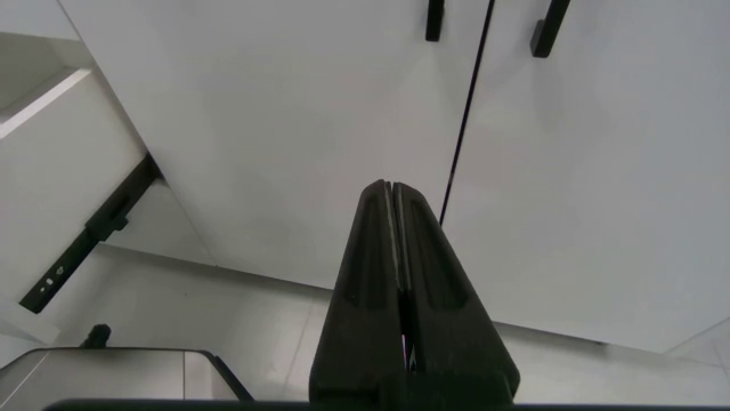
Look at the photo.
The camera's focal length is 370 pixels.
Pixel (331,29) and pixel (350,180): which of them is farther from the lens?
pixel (350,180)
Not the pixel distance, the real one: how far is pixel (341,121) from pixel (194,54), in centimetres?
15.7
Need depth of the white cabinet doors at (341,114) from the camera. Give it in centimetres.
38.7
